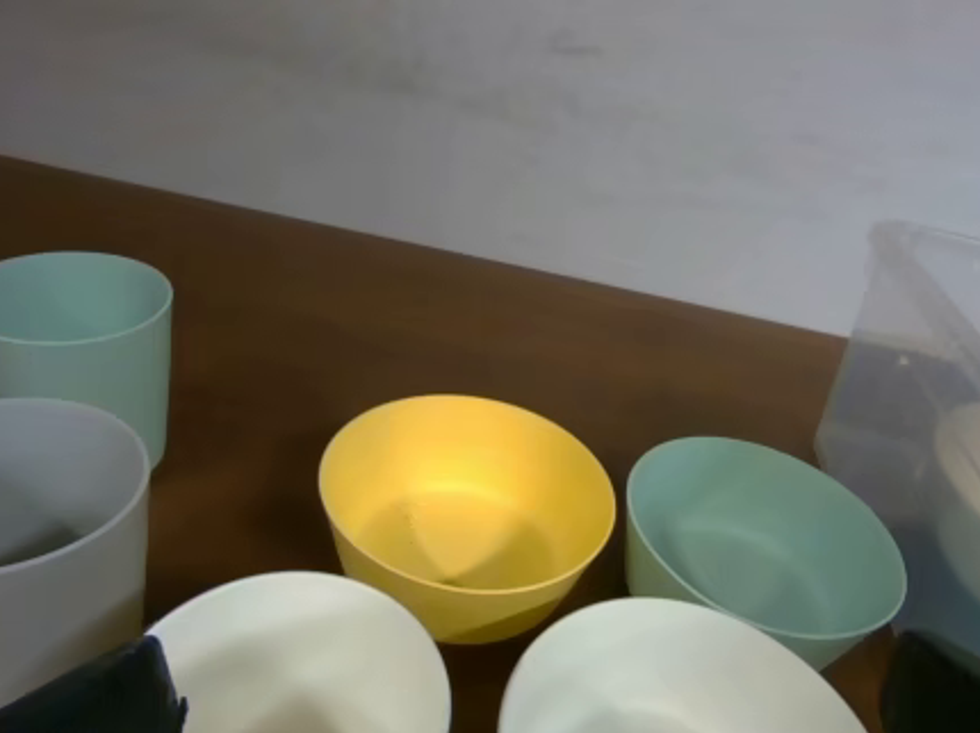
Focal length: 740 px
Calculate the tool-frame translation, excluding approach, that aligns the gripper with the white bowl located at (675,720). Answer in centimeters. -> Right: 5.1cm, then down: 14.9cm
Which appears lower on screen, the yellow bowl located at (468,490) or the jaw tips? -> The jaw tips
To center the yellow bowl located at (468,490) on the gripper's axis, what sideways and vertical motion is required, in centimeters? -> Left: 3.4cm, then down: 12.0cm
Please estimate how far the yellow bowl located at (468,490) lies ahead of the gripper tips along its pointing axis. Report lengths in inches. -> Roughly 9.3in
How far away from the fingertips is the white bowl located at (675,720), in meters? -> Roughly 0.199m
